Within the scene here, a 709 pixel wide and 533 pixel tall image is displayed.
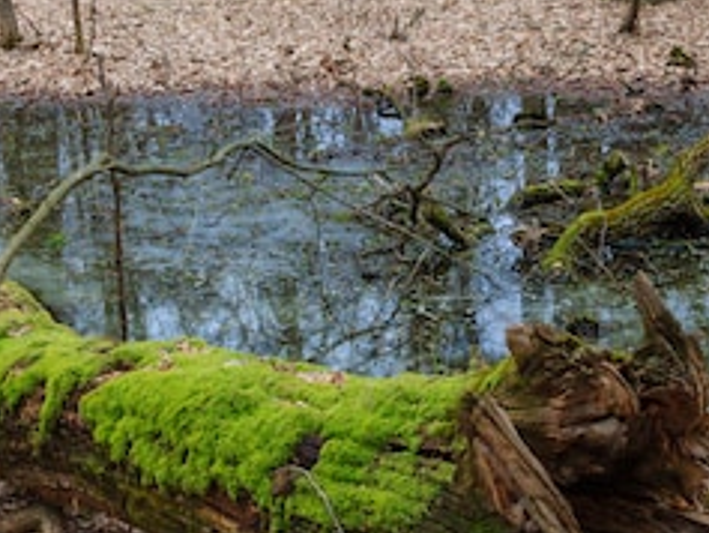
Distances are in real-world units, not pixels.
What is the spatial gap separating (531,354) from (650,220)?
673 cm

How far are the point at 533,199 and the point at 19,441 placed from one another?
6145mm

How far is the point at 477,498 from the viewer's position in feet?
12.7

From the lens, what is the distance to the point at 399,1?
59.8ft

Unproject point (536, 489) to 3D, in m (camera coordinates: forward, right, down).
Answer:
(3.71, 0.53, 0.64)

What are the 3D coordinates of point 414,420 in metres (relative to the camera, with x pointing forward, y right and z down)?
(4.16, 0.20, 0.49)

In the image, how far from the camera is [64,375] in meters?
5.57

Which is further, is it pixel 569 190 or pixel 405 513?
pixel 569 190

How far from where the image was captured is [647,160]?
11.7m

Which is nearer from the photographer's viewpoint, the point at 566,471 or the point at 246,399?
the point at 566,471

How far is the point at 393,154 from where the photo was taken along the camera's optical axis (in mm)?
12831

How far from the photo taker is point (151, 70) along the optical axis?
1637 centimetres

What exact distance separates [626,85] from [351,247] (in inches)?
224

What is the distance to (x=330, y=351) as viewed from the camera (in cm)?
859

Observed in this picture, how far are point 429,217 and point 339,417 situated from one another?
6042 mm

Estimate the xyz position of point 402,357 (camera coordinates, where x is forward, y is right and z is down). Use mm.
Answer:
(8416, 322, 591)

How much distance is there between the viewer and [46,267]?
10586 mm

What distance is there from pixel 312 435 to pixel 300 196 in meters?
7.67

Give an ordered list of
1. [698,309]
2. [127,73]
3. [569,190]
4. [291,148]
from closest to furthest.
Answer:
1. [698,309]
2. [569,190]
3. [291,148]
4. [127,73]

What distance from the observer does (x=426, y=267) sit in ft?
32.9

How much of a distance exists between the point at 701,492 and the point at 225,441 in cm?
166

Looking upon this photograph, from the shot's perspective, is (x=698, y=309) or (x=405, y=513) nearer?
(x=405, y=513)

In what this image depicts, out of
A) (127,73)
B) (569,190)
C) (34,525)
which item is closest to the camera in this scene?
(34,525)
